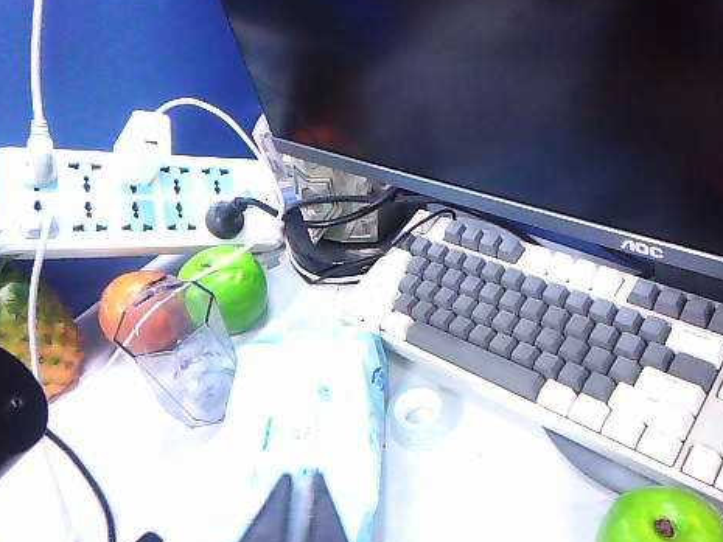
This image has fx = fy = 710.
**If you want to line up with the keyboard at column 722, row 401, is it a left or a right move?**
right

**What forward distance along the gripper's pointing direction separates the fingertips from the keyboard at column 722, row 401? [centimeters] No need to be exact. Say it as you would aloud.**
twenty-six centimetres

